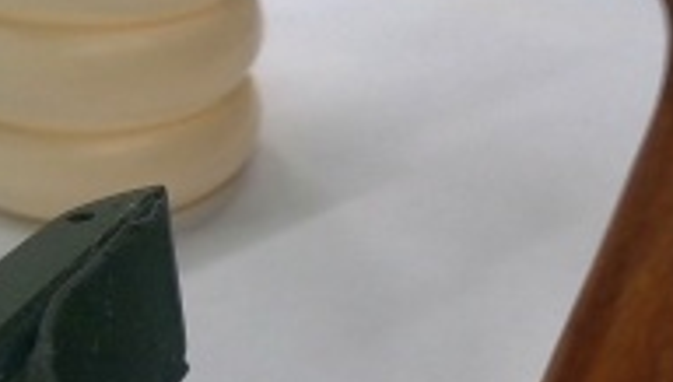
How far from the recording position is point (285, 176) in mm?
279

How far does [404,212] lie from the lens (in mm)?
267

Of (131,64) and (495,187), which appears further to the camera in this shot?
(495,187)

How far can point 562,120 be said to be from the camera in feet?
1.074

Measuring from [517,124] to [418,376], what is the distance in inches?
5.97

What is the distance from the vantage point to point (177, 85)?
0.227 meters

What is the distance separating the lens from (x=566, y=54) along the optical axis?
1.258 feet

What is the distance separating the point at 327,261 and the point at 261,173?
52 millimetres

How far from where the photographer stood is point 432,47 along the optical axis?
1.245 feet

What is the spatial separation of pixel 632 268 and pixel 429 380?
0.318ft

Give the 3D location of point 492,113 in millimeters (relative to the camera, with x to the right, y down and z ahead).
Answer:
(69, -34, 329)

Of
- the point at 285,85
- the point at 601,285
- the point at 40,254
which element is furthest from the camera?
the point at 285,85

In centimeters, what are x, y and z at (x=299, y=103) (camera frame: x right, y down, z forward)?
(-1.4, -3.6, 32.5)

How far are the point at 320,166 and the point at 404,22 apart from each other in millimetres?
145

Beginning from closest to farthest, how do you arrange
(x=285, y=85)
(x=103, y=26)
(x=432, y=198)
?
1. (x=103, y=26)
2. (x=432, y=198)
3. (x=285, y=85)

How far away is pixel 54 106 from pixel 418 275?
0.376 ft

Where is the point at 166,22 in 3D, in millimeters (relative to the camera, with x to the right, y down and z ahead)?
(-46, -46, 220)

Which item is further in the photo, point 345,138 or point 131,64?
point 345,138

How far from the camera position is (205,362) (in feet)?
0.680

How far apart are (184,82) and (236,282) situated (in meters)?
0.060

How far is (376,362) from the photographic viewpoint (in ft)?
0.687

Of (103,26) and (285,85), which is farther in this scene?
(285,85)

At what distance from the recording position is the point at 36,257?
0.080 meters
